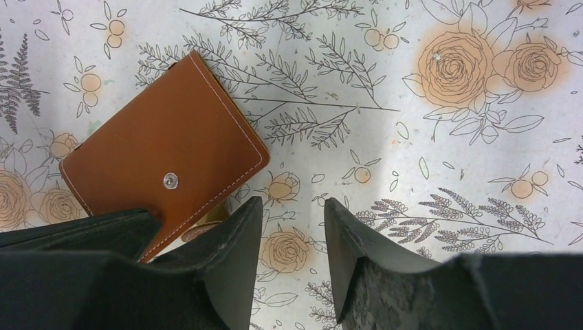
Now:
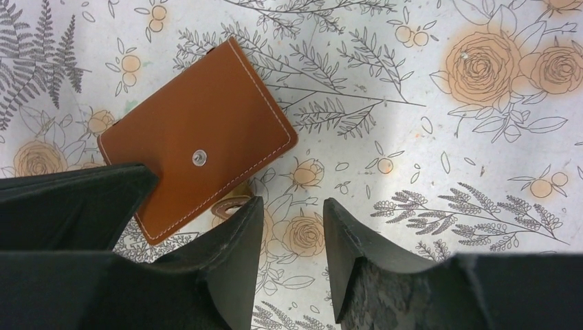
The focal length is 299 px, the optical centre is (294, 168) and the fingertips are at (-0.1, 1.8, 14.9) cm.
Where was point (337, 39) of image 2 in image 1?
[305, 46]
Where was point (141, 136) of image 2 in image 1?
[104, 160]
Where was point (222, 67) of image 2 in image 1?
[185, 83]
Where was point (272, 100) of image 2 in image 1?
[239, 114]
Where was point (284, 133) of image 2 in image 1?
[255, 152]
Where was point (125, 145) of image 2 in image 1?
[90, 171]
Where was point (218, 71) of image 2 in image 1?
[182, 86]
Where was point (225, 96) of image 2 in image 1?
[188, 114]
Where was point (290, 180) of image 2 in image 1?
[266, 196]
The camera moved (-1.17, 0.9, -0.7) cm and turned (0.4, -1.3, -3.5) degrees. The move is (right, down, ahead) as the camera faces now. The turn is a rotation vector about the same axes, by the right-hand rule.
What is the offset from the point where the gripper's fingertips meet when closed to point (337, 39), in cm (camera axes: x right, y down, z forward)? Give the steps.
In image 1: (305, 46)
Lens distortion: small
Without the rotation = (305, 46) rotated by (-0.4, 1.3, 3.5) degrees = (319, 49)
Shift in x = 319 - 337 = -18 px
Pixels from centre = 319 - 294 = 25 px
Depth = (focal length × move right - pixels from centre × move ahead) / shift = (299 × (-1.17) - 25 × (-0.7)) / (-18) = (-349.83 - (-17.5)) / (-18) = -332.33 / (-18) = 18.5 cm
Right of the camera = (x - centre x) × depth / focal length = (337 - 294) × 18.5 / 299 = 2.7 cm
Down from the camera = (y - centre y) × depth / focal length = (39 - 168) × 18.5 / 299 = -8.0 cm
Offset = (right, down, depth) - fingertips = (2.7, -8.0, 18.5) - (-0.1, 1.8, 14.9) = (2.8, -9.8, 3.6) cm
Would closing now pinch that exact spot? no
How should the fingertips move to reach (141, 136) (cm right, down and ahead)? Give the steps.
In image 1: (104, 160)
Lens distortion: small
Without the rotation = (104, 160) rotated by (-0.4, 1.3, 3.5) degrees = (114, 151)
Shift in x = 114 - 141 = -27 px
Pixels from centre = 114 - 294 = -180 px
Depth = (focal length × move right - pixels from centre × move ahead) / shift = (299 × (-1.17) - (-180) × (-0.7)) / (-27) = (-349.83 - 126) / (-27) = -475.83 / (-27) = 17.6 cm
Right of the camera = (x - centre x) × depth / focal length = (141 - 294) × 17.6 / 299 = -9.0 cm
Down from the camera = (y - centre y) × depth / focal length = (136 - 168) × 17.6 / 299 = -1.9 cm
Offset = (right, down, depth) - fingertips = (-9.0, -1.9, 17.6) - (-0.1, 1.8, 14.9) = (-8.9, -3.7, 2.7) cm
Would closing now pinch that exact spot? no
